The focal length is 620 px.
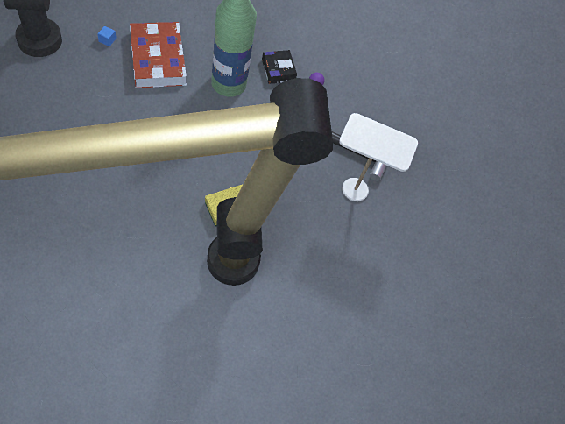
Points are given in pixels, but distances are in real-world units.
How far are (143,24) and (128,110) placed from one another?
9.67 inches

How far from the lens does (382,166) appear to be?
1.45 m

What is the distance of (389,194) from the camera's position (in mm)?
1443

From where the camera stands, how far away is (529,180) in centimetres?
152.2

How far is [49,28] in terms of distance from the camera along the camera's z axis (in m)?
1.47

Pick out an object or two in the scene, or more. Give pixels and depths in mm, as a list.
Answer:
- box (278,66): 1539 mm
- bottle (233,41): 1341 mm

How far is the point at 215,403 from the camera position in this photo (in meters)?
1.17

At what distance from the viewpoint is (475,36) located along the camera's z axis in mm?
1733

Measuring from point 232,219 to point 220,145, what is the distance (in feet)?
0.86

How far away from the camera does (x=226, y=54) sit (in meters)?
1.38

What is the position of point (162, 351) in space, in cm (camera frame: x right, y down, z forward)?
(-23.2, 27.0, 119.9)

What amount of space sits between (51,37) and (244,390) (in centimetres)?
94.6

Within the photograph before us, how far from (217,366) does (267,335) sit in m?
0.12

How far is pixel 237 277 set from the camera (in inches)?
49.41

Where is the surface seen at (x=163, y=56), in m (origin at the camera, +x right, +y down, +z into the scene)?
(-0.291, -0.379, 1.495)

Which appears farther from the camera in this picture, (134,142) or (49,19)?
(49,19)
